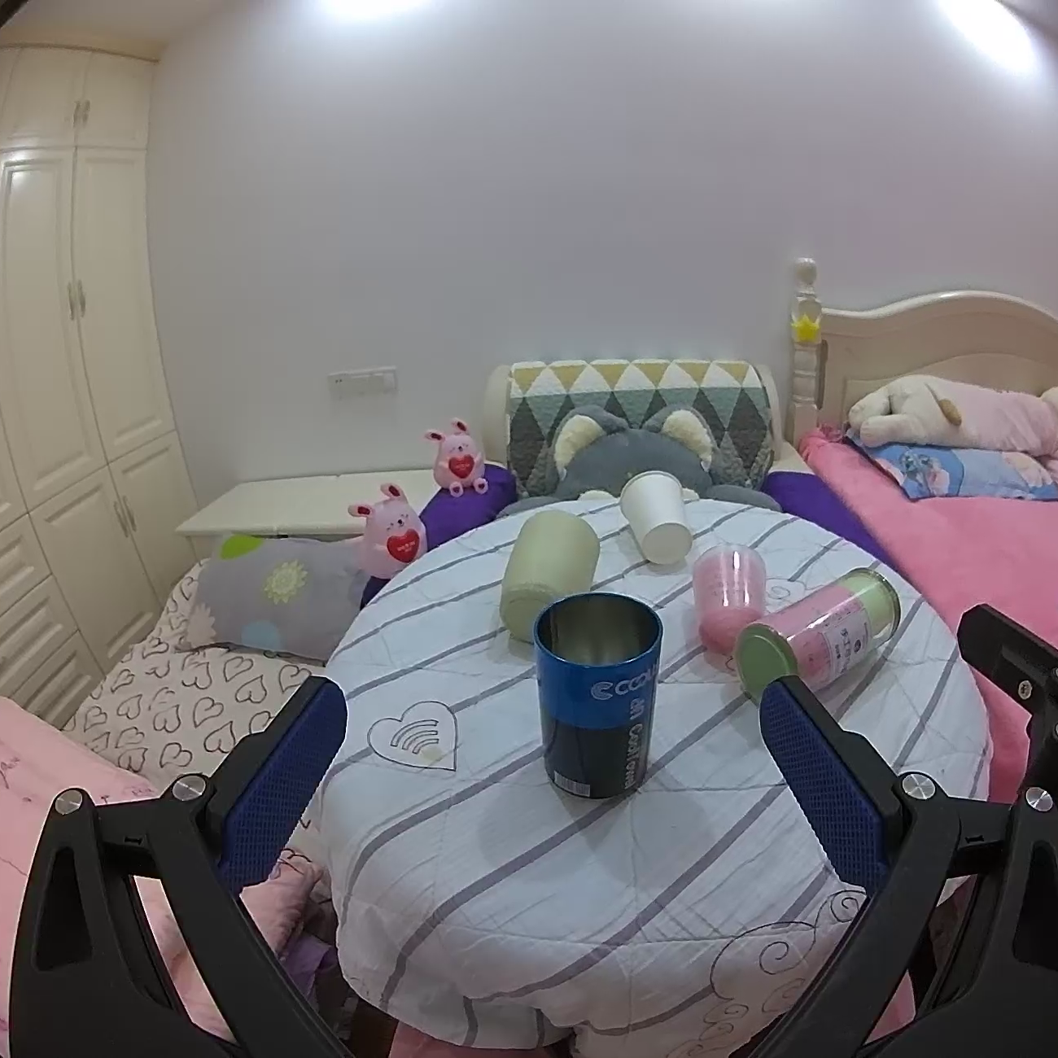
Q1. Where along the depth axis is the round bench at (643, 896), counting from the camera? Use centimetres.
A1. 20.6

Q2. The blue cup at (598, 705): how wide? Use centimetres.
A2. 6.0

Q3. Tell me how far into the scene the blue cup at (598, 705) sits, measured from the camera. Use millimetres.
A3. 232

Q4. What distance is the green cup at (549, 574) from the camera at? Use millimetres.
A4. 392

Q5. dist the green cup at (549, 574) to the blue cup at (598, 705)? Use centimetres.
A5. 17.0

